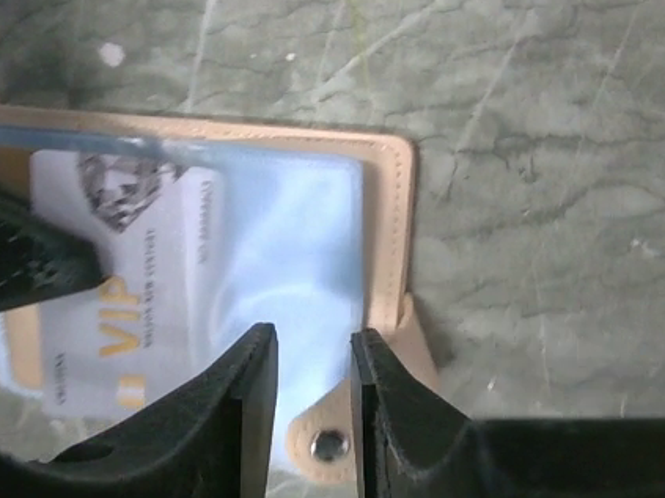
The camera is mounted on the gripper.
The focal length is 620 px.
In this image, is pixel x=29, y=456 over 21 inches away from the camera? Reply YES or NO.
NO.
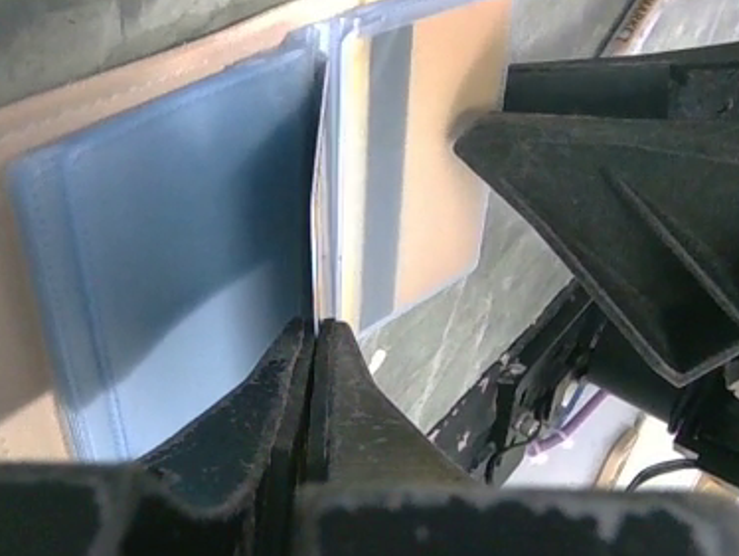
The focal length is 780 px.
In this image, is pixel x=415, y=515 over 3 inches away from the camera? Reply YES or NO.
NO.
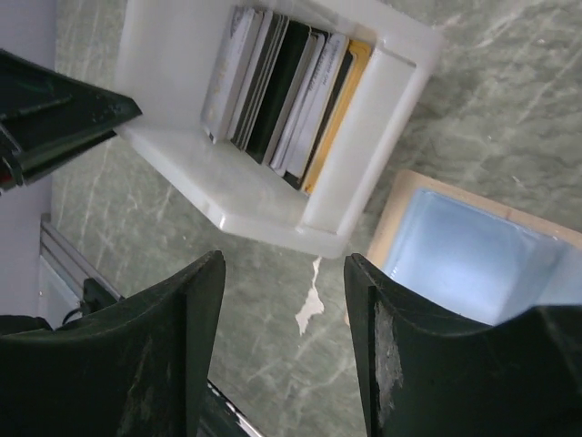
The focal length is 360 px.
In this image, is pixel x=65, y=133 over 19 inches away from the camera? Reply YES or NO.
NO.
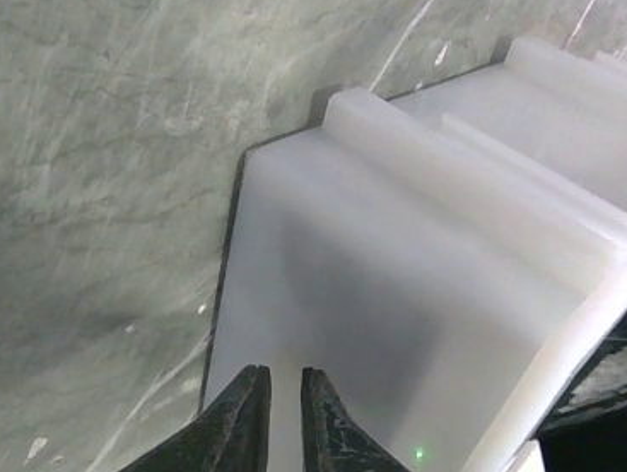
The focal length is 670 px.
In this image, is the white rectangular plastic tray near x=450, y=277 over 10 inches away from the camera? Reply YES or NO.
NO.
